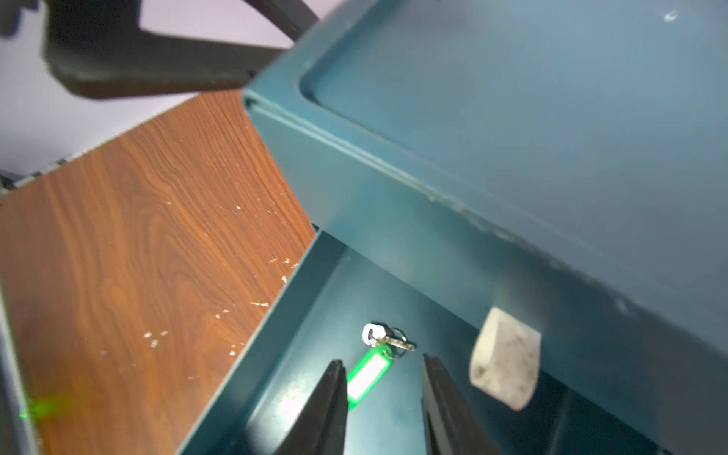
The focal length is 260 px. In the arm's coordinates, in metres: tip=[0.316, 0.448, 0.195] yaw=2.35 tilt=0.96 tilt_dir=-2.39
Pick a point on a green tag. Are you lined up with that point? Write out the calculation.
Green tag: at (368, 374)
Spot straight below the gripper: (364, 375)
Error right in the picture: about 0.004 m
Error up in the picture: about 0.001 m
Picture right, in the arm's axes = (cos(yaw), sin(yaw)) = (cos(2.35), sin(2.35)) = (-0.703, 0.711)
Picture up, in the arm's axes = (-sin(yaw), cos(yaw)) = (-0.711, -0.703)
Move = error right * picture right + error up * picture up = 0.004 * (-0.703, 0.711) + 0.001 * (-0.711, -0.703) = (-0.004, 0.002) m
Target = tip + move = (0.316, 0.448) + (-0.004, 0.002) = (0.312, 0.450) m
Length of the move = sqrt((-0.004)^2 + 0.002^2) = 0.004 m
Lined up (within 0.02 m)? 0.004 < 0.02, so yes
